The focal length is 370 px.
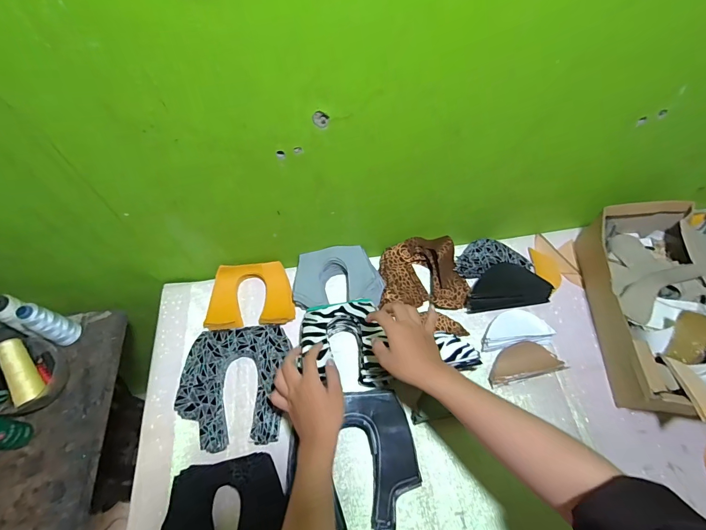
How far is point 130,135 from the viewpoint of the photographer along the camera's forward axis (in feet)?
1.50

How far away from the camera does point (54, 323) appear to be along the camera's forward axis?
651 mm

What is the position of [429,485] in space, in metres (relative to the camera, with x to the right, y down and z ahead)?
(0.113, 0.324, 0.549)

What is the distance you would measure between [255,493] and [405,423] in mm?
237

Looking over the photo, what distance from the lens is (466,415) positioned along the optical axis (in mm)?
436

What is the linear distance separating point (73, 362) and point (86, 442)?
152 millimetres

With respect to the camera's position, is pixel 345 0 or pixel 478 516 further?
pixel 478 516

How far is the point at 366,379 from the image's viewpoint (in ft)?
2.01

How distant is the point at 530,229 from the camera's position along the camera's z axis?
753mm

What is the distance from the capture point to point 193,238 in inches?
25.64

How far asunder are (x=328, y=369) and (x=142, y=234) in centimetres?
38.6

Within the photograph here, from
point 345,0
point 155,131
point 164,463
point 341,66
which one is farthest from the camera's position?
point 164,463

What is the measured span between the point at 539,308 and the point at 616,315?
0.409ft

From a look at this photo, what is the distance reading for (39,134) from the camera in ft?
1.44

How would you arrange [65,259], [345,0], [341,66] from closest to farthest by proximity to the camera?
[345,0] → [341,66] → [65,259]

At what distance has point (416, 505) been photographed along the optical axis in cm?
53.6

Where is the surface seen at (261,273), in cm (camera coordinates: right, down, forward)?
(-17.7, 1.6, 72.2)

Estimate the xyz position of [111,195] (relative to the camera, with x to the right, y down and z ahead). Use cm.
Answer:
(-34.7, -9.9, 53.5)

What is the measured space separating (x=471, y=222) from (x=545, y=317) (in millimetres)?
217

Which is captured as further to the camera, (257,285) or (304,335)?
(257,285)

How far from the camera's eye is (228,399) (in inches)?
24.69

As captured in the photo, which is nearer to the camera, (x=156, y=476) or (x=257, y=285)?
(x=156, y=476)

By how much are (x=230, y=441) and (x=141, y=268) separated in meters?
0.36
